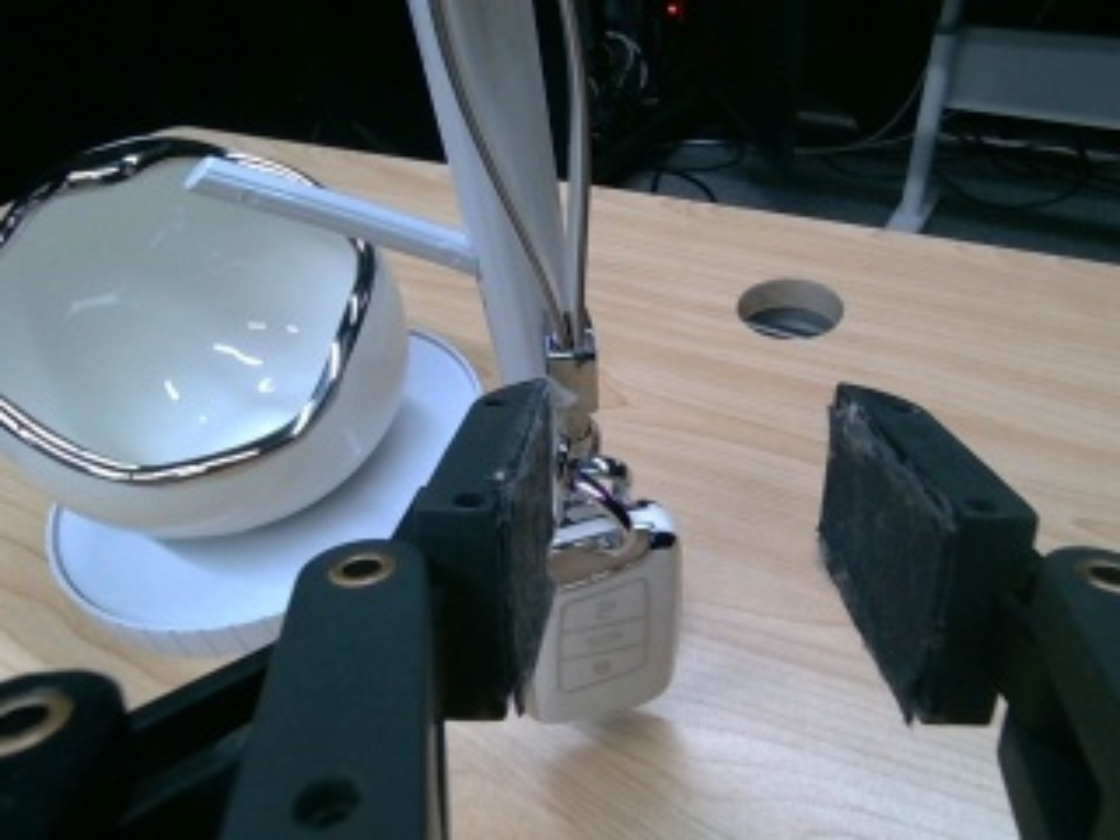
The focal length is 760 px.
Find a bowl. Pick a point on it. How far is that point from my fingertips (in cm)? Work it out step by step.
Where the fingertips would meet: pixel (688, 464), depth: about 11.2 cm
Bowl: pixel (180, 330), depth: about 28.6 cm
Forward = object depth - fingertip depth = 28.6 - 11.2 = 17.4 cm
Right of the fingertips: about -17.8 cm
Down from the fingertips: about -4.0 cm
Total distance = sqrt(forward^2 + right^2 + down^2) = sqrt(17.4^2 + (-17.8)^2 + (-4.0)^2) = 25.2 cm
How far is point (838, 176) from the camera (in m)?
1.83
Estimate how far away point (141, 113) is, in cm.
121.0
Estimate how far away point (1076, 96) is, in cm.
135.4
